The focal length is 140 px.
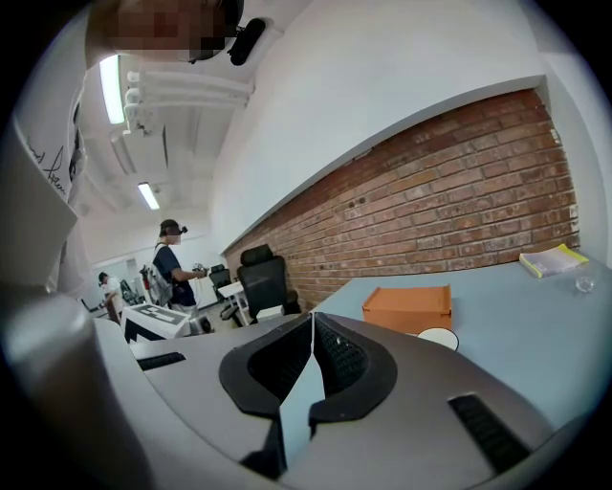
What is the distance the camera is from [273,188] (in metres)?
1.08

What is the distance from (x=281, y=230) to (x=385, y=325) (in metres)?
1.19

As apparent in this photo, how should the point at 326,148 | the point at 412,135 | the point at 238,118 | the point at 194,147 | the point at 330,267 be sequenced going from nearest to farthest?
the point at 412,135
the point at 326,148
the point at 330,267
the point at 238,118
the point at 194,147

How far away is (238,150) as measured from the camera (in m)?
1.50

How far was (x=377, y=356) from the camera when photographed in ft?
0.17

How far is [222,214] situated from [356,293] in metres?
2.90

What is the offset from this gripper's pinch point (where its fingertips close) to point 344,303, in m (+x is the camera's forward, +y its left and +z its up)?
(0.493, -0.158, -0.210)

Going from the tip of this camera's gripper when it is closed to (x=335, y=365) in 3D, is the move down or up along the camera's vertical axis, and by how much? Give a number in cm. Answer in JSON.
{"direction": "down", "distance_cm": 2.4}

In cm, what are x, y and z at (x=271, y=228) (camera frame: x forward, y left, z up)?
(151.4, 42.4, 17.1)

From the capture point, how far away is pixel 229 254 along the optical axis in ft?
10.86

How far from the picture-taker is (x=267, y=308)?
1384mm

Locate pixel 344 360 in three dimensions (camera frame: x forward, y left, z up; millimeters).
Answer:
(69, -20, -67)

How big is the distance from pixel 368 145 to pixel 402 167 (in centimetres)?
18.4

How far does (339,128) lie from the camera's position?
0.58 meters

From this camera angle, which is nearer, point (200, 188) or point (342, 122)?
point (342, 122)

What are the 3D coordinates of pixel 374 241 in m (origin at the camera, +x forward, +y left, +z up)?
(0.747, -0.347, 0.014)

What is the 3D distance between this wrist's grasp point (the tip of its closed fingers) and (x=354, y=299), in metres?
0.58

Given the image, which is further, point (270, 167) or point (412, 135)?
point (270, 167)

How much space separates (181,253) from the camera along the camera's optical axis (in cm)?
336.5

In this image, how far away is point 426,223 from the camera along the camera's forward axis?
1.779ft

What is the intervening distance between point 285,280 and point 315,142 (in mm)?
1235

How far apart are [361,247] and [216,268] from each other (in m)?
3.67

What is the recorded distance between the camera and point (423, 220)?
54.8 cm

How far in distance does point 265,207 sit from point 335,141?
839mm

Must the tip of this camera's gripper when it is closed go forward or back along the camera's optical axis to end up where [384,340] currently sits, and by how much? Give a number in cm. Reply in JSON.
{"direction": "back", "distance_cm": 3.8}

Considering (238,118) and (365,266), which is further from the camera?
(238,118)

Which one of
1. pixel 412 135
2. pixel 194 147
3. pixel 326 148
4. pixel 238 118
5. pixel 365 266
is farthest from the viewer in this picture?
pixel 194 147
